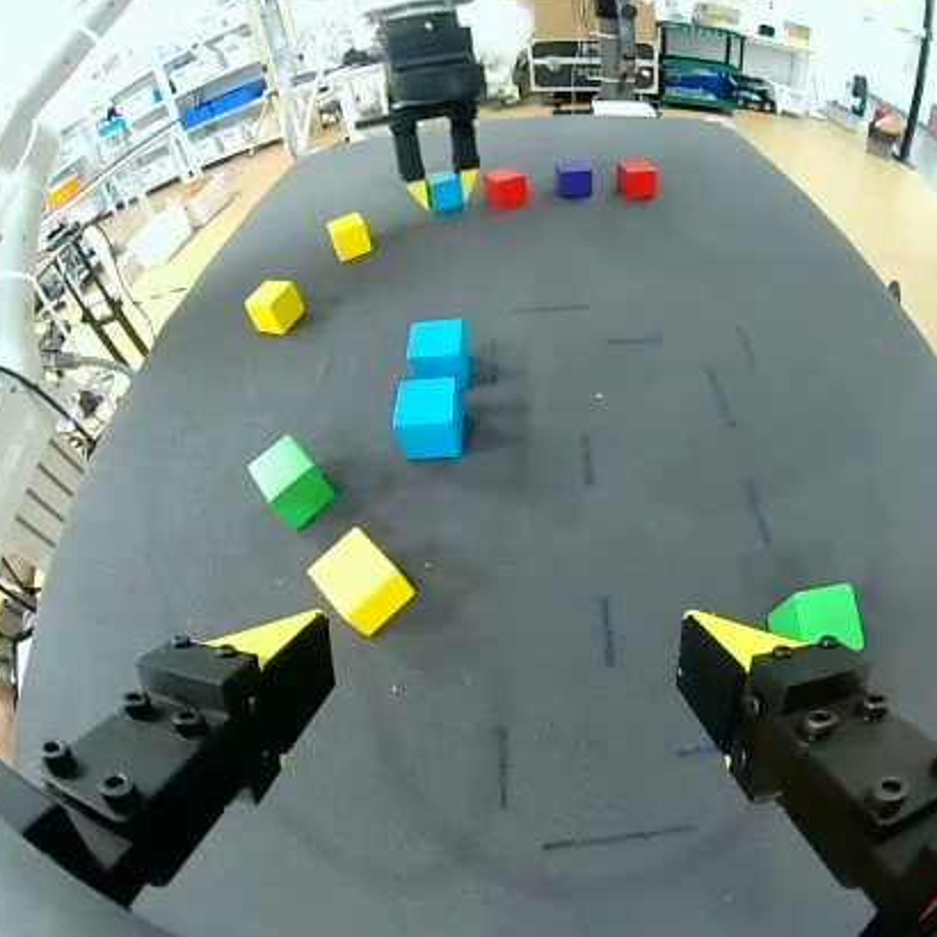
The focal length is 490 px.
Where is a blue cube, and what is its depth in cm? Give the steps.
Pixel: (428, 403)
Edges: (428, 380), (428, 458)
Apparent size = 458 - 380 = 78 px
Actual size: about 4.0 cm
Distance from the camera = focal length * actual size / apparent size = 490 * 4.0 / 78 = 25.1 cm
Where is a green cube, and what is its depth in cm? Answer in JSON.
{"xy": [291, 483], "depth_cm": 21.3}
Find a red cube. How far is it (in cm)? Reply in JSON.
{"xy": [636, 174], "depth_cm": 39.4}
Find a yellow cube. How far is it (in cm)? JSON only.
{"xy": [357, 579], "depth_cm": 18.3}
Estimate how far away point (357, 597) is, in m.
0.178
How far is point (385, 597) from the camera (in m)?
0.188
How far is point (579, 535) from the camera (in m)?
0.221
